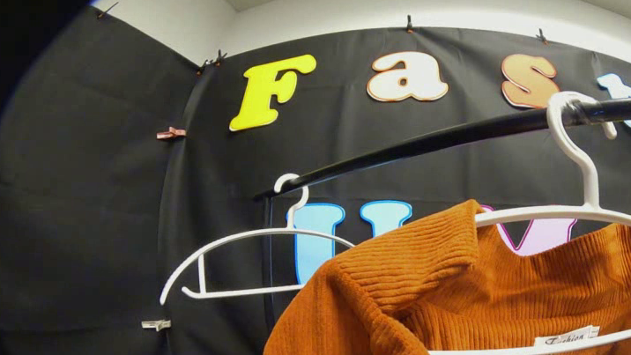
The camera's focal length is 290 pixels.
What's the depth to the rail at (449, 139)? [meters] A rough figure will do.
The rail at (449, 139) sits about 0.22 meters away.
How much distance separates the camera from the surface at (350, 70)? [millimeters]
887 millimeters or so.
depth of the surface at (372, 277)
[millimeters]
Depth: 116 millimeters.
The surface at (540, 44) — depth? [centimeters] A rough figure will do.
It's about 70 centimeters away.
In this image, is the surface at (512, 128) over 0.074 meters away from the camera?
yes
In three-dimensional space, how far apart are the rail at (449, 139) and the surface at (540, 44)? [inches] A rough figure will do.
Just about 39 inches.
